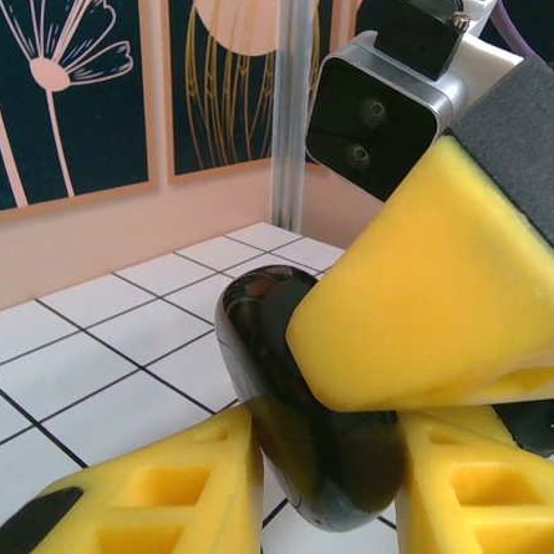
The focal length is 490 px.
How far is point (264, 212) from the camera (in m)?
0.88
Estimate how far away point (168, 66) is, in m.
0.63
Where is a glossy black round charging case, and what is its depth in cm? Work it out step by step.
Location: (298, 417)
Edges: (240, 278), (375, 514)
Size in the image = √((375 - 240)² + (514 - 278)²) = 272 px
Actual size ≈ 4.4 cm
Distance = focal length · actual size / size in the image = 490 · 4.4 / 272 = 7.9 cm
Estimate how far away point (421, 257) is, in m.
0.07
